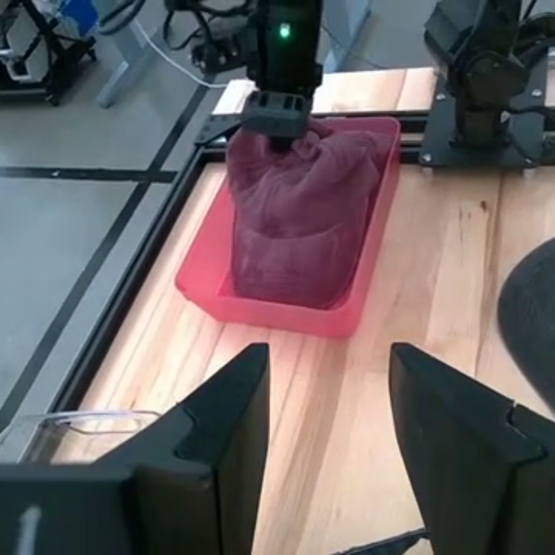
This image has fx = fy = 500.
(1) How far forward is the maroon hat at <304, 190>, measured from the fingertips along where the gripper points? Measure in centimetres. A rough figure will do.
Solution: 37 cm or so.
